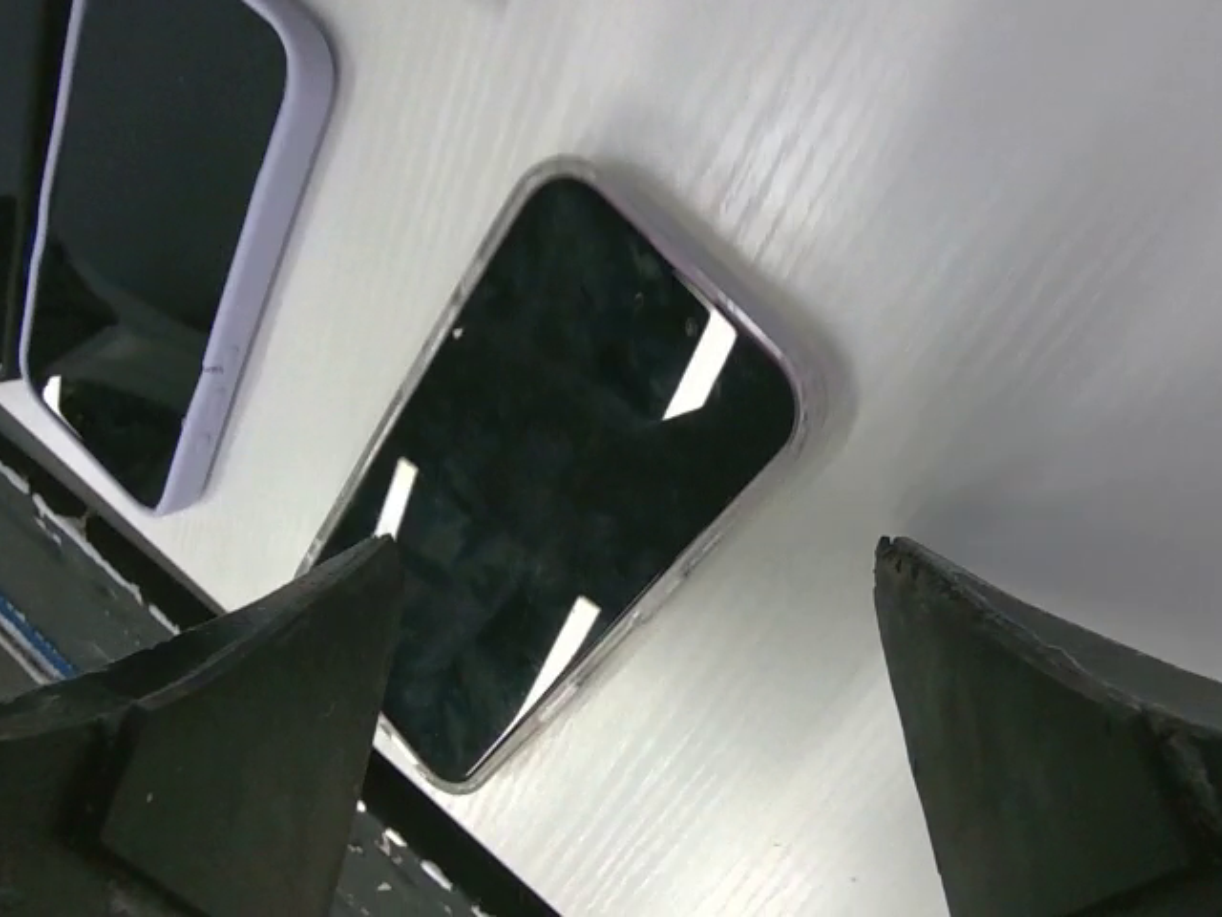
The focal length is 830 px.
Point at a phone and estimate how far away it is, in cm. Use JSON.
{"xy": [590, 428], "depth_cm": 17.2}
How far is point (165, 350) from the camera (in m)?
0.22
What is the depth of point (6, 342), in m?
0.26
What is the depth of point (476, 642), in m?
0.20
